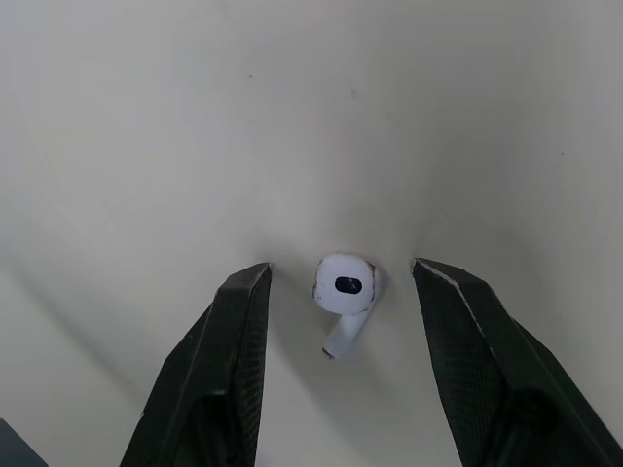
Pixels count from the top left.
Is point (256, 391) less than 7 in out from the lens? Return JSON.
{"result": true}
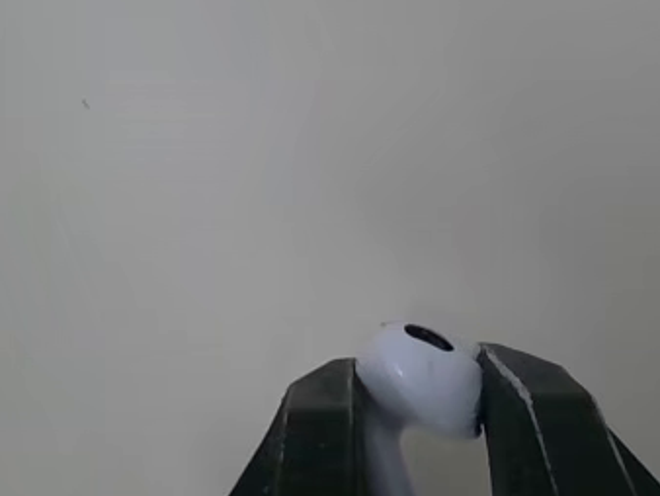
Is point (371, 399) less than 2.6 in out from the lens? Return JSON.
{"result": false}
